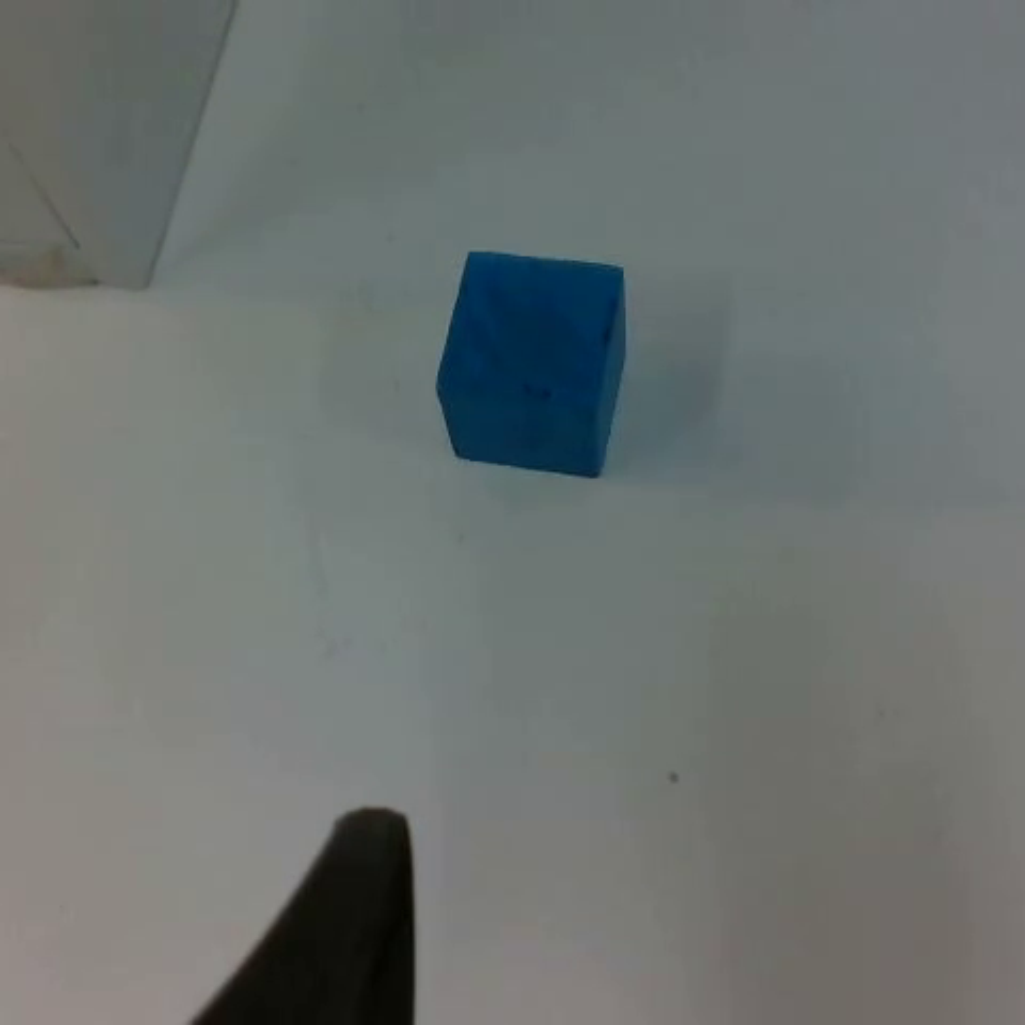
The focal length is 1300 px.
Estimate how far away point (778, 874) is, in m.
0.372
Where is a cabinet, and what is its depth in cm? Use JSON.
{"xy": [24, 127], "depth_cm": 39.6}
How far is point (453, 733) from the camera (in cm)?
39.8
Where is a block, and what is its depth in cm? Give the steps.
Position in the image: (532, 357)
Edges: (516, 465), (547, 258)
Apparent span = √((547 − 516)² + (465 − 258)²) = 209 px
Real span ≈ 6.7 cm
Distance = focal length × real span / apparent span = 1300 × 6.7 / 209 = 41.7 cm
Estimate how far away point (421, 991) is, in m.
0.369
